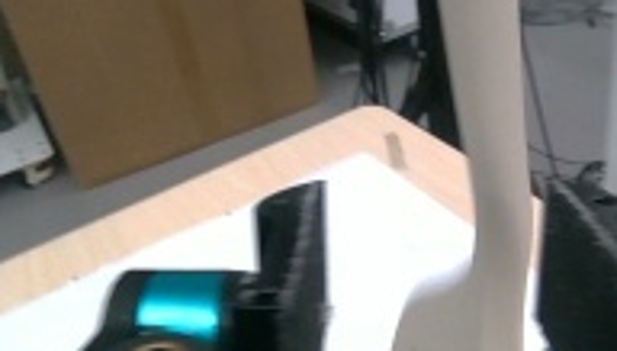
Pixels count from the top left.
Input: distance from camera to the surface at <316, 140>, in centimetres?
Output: Around 67.2 centimetres.
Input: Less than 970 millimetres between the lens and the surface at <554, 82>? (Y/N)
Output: N.
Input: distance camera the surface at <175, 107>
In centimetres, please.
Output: Around 190.2 centimetres.
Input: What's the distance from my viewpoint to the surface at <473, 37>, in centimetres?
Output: Around 8.1 centimetres.
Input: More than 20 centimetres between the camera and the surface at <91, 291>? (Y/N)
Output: Y.
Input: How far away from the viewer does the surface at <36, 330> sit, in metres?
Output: Around 0.496 metres.
